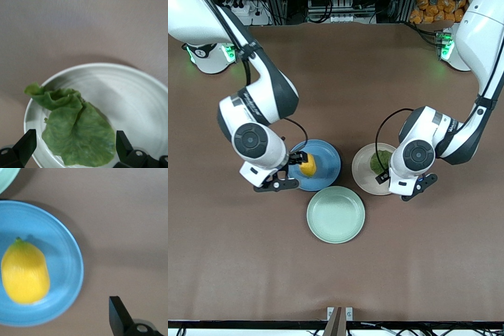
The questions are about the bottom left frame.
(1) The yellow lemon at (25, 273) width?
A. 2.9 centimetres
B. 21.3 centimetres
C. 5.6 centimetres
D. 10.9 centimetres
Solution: C
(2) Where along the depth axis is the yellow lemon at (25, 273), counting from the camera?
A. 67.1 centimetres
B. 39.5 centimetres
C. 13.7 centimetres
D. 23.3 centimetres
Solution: D
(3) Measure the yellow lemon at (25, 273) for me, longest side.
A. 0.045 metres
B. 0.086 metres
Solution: B
